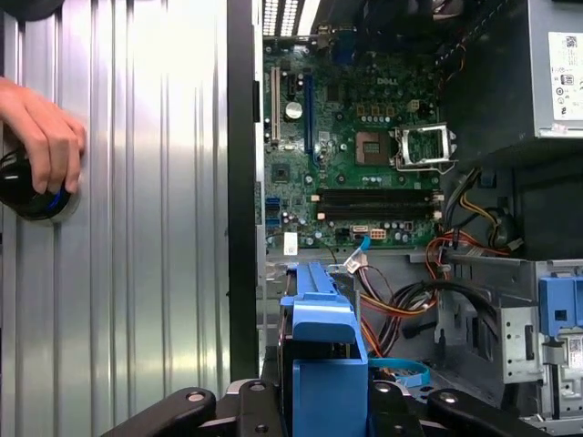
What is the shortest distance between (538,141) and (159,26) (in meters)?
0.426

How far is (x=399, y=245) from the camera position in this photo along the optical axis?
1.425ft

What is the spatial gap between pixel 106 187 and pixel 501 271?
1.400 feet

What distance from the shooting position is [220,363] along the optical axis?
42.0 cm

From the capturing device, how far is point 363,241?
1.377 feet

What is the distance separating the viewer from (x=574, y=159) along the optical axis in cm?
37.3

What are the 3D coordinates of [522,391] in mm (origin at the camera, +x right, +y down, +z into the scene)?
(199, 145, 306)

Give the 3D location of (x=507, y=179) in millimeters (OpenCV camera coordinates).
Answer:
(278, -56, 460)

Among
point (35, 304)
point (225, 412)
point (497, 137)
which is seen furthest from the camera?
point (35, 304)

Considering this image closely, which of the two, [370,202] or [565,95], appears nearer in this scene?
[565,95]

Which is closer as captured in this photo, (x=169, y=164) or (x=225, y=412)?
(x=225, y=412)

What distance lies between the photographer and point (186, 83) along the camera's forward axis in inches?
16.87

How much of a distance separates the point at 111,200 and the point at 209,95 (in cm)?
17.0

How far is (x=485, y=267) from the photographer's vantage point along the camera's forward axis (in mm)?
358

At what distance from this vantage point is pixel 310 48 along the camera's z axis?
1.411 feet

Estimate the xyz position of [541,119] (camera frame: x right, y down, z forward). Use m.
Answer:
(0.215, -0.089, 0.306)

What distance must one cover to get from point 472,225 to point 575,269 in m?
0.159

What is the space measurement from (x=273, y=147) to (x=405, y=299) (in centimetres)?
22.5

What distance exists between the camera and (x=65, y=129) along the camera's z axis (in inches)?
14.52

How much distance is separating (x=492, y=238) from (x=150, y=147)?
41.4cm

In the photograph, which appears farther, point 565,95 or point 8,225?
point 8,225

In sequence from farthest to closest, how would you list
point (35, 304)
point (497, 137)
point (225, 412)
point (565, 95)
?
point (35, 304) > point (497, 137) > point (565, 95) > point (225, 412)

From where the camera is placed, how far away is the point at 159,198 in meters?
0.419
